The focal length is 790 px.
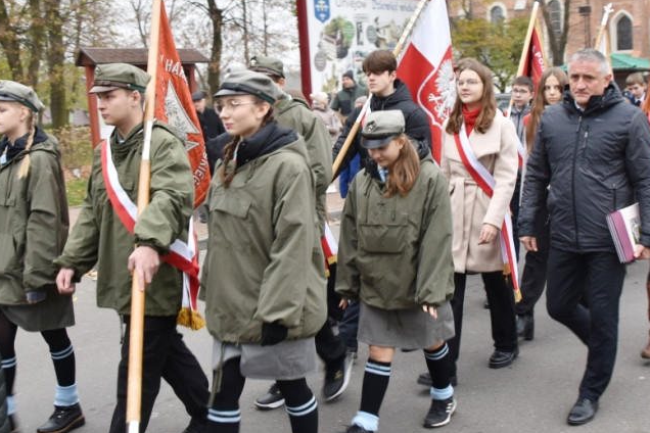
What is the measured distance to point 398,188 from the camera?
12.4 feet

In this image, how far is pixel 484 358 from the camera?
5326mm

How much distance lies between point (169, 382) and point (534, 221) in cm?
216

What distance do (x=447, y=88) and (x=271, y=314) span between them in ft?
9.81

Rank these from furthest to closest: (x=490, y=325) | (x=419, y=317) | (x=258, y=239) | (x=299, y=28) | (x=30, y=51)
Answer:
1. (x=30, y=51)
2. (x=299, y=28)
3. (x=490, y=325)
4. (x=419, y=317)
5. (x=258, y=239)

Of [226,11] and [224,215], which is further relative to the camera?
[226,11]

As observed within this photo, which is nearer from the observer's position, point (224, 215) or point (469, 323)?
point (224, 215)

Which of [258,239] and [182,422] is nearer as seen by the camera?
[258,239]

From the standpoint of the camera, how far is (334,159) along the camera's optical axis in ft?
17.5

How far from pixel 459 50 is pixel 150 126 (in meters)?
14.2

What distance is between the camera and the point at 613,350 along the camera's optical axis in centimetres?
422

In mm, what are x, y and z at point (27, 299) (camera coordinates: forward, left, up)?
(3967, 1473, -409)

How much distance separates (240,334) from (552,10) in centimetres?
5825

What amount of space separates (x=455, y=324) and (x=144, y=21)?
23.4 meters

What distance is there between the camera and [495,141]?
4.72m

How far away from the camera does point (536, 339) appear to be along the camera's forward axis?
5712 mm

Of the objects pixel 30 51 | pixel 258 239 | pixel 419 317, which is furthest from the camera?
pixel 30 51

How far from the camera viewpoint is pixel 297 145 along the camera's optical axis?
3385 mm

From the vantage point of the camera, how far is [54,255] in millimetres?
3951

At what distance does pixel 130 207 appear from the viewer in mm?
3528

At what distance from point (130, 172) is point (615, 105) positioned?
249 cm

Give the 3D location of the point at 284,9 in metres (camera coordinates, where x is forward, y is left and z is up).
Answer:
(20.04, 1.04, 5.33)

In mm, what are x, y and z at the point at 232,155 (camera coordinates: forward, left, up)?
(3378, 396, 262)
